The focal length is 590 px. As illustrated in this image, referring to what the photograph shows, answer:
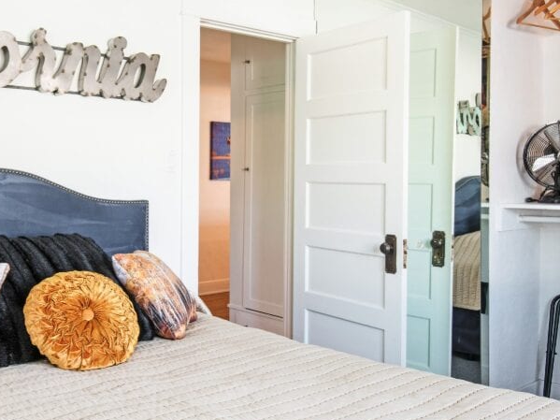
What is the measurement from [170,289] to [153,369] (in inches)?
18.8

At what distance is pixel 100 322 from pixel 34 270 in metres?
0.37

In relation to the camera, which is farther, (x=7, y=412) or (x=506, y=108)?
(x=506, y=108)

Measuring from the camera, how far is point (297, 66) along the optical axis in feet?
11.6

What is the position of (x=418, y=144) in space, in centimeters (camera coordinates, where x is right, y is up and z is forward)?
(71, 34, 321)

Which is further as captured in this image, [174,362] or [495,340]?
[495,340]

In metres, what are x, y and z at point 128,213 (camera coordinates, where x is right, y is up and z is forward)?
(-0.74, -0.02, 2.82)

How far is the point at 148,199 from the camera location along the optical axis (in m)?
2.94

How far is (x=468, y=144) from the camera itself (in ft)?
9.84

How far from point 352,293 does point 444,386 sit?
148 centimetres

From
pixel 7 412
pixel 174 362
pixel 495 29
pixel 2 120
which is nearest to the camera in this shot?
pixel 7 412

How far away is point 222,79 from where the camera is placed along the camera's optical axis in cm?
615

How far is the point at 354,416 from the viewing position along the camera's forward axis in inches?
59.1

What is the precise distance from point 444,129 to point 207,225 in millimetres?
3465

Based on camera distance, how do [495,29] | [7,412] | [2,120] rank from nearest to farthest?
[7,412] < [2,120] < [495,29]

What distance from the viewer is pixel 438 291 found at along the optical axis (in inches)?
125

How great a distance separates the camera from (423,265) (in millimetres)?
3215

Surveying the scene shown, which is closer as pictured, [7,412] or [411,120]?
[7,412]

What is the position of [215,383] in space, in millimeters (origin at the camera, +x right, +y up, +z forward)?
(-187, -490, 1689)

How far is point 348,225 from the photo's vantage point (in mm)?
3261

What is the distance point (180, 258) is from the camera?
3102 millimetres

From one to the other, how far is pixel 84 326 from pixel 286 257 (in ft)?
6.88

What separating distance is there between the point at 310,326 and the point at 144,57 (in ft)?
5.85
